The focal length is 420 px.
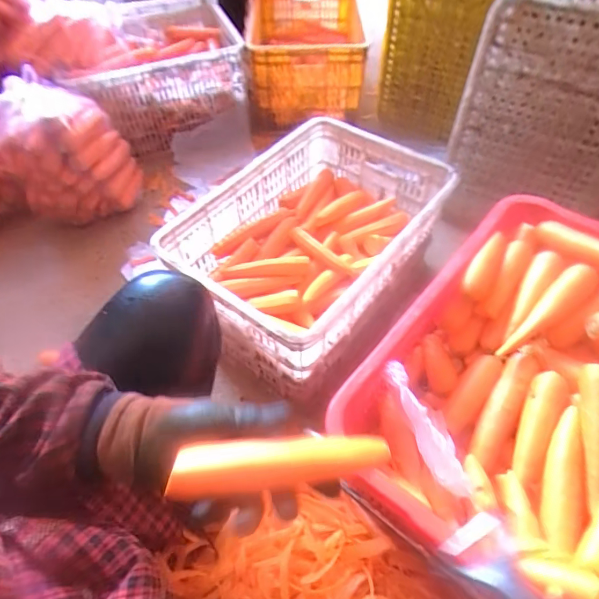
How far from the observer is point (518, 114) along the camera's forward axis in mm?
915

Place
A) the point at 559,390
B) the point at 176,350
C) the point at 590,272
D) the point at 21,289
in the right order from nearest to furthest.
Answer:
the point at 176,350
the point at 559,390
the point at 590,272
the point at 21,289

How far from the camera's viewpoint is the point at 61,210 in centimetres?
105.2

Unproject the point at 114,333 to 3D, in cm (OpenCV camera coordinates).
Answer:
(-21.4, 3.9, 49.0)

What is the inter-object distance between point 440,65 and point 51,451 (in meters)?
1.366

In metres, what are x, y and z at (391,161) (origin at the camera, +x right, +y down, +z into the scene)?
(0.205, -0.309, 0.950)

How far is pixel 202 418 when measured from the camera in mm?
346

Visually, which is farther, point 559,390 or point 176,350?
point 559,390

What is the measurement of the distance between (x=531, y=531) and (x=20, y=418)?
565mm

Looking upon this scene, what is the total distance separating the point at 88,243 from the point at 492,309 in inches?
37.44

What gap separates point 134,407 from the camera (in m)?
0.353

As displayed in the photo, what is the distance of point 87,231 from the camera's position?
3.577 ft

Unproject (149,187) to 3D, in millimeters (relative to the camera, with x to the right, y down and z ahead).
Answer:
(-443, -330, 1250)

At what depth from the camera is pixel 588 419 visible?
0.542 metres

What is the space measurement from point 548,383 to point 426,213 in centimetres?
35.4

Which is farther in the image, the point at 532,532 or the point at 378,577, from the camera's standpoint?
the point at 378,577

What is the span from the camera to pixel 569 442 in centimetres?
54.9

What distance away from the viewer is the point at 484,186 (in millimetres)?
1069

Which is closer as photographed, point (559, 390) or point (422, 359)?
point (559, 390)

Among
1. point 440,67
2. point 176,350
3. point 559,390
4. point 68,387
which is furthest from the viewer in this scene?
point 440,67

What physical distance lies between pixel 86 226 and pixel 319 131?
64.0cm

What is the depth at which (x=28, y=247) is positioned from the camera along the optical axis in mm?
1064

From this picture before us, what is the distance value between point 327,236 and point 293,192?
13.4 cm
